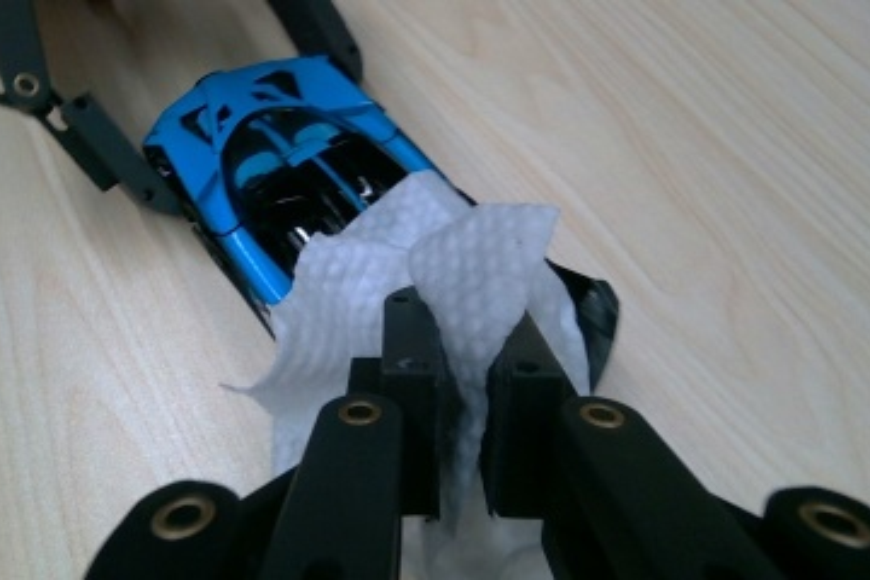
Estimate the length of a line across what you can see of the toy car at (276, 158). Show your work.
True span ≈ 6.3 cm
Endpoints: (195, 228), (357, 90)
Apparent span = √((357 − 195)² + (228 − 90)²) = 213 px
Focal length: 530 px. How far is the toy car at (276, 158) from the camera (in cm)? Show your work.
Distance from the camera = focal length × true span / apparent span = 530 × 6.3 / 213 = 15.7 cm
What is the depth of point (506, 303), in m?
0.083
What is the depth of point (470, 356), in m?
0.085
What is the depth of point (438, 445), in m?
0.073
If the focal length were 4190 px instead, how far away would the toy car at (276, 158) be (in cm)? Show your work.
Distance from the camera = focal length × true span / apparent span = 4190 × 6.3 / 213 = 123.9 cm
